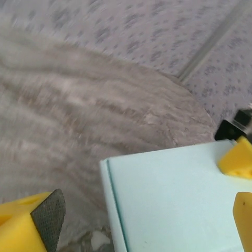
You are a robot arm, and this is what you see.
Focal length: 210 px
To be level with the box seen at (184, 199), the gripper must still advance 62 mm.
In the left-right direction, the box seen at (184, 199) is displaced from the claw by 32 mm to the right.
